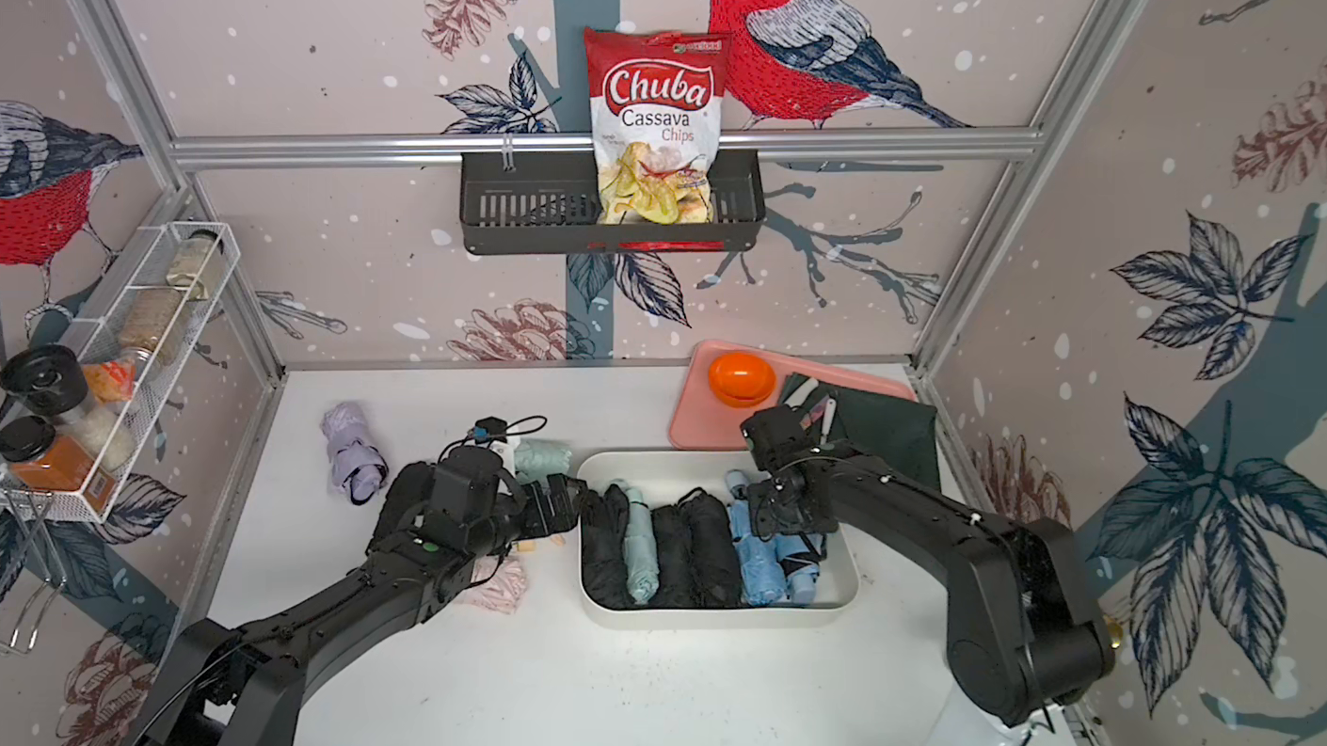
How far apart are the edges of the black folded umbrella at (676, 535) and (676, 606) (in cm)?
9.6
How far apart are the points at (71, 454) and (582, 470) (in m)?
0.601
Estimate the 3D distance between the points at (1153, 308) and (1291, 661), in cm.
38.4
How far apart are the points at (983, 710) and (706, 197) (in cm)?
64.0
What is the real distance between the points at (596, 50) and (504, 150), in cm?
17.1
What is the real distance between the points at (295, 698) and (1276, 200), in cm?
95.9
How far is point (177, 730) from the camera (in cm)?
44.2
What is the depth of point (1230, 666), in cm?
70.8
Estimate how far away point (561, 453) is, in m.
1.017
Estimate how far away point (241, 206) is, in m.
1.032
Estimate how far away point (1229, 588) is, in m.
0.711
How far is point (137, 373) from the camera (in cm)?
72.7
